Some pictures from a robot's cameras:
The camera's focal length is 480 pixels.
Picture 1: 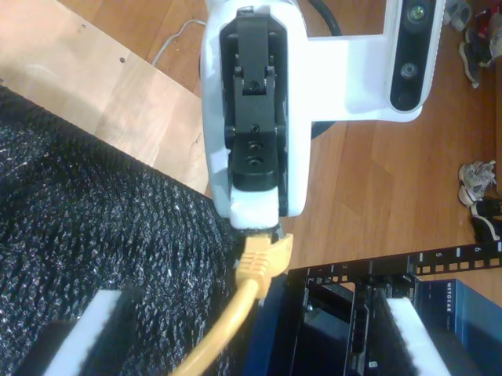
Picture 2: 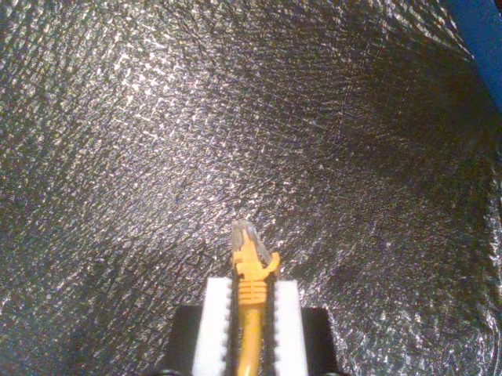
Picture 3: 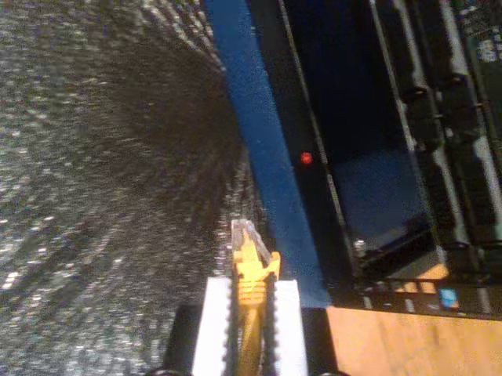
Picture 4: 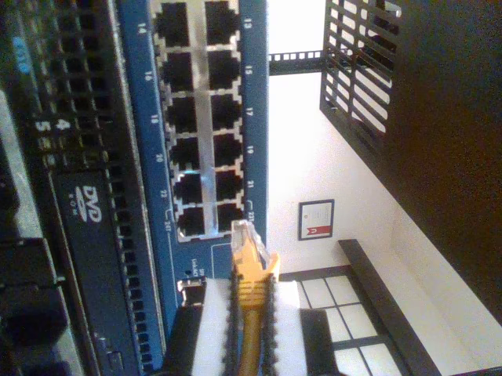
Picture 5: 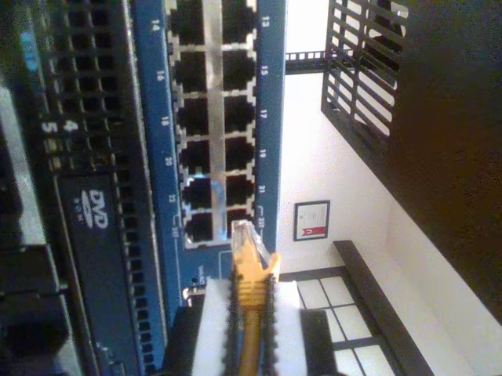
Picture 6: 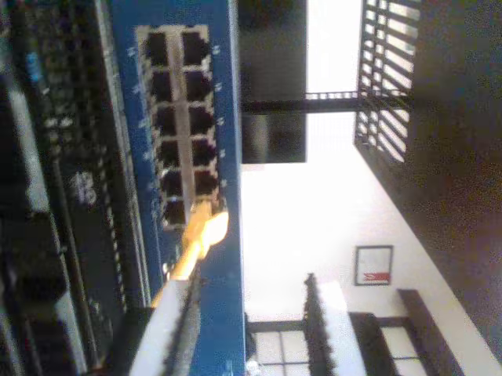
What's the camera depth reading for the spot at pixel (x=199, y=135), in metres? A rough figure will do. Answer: It's 0.2 metres away.
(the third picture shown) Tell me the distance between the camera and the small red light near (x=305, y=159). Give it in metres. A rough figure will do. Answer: Its depth is about 0.4 metres.
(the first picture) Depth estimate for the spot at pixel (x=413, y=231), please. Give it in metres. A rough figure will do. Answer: 2.2 metres or so.
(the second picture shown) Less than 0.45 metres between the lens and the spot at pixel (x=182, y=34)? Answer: Yep.
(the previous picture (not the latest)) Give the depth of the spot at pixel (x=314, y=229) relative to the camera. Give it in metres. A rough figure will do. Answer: That's 3.6 metres.
